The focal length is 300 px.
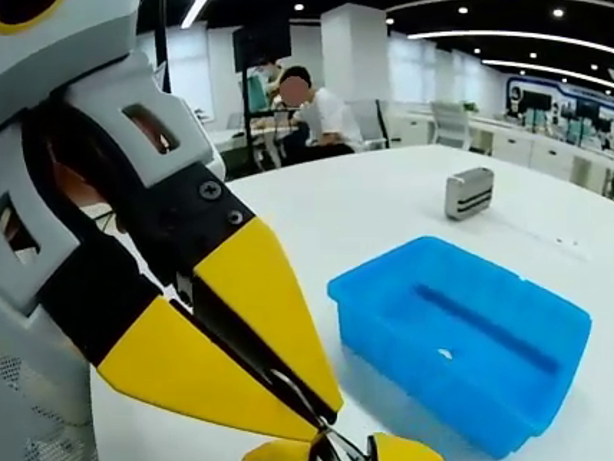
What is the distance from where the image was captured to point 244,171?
2349 mm

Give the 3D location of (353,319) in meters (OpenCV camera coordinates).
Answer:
(0.032, 0.062, 0.203)

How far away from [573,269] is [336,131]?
1.962m

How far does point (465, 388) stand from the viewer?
0.127m

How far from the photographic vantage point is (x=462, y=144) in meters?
2.409

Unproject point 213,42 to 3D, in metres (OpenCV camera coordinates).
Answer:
(-1.403, -2.770, 3.645)

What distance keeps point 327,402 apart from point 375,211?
16.94 inches

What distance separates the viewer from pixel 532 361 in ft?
0.564

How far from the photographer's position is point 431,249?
26.1 cm

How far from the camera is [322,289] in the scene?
29.8 cm

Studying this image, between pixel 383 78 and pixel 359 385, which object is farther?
pixel 383 78

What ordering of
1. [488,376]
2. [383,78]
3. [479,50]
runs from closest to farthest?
1. [488,376]
2. [383,78]
3. [479,50]

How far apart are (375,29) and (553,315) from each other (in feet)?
13.470

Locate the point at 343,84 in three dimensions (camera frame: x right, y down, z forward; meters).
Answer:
(0.400, -1.850, 3.473)

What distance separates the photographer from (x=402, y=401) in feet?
0.555

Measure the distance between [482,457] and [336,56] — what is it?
4018 mm

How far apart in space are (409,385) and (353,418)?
0.140ft

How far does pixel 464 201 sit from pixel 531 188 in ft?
1.169

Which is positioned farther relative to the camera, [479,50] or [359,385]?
[479,50]

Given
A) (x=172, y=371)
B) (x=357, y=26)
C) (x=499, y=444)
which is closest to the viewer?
(x=172, y=371)

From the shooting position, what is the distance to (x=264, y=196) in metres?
0.609

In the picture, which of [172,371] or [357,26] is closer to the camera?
[172,371]

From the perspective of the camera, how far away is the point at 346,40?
10.404 feet
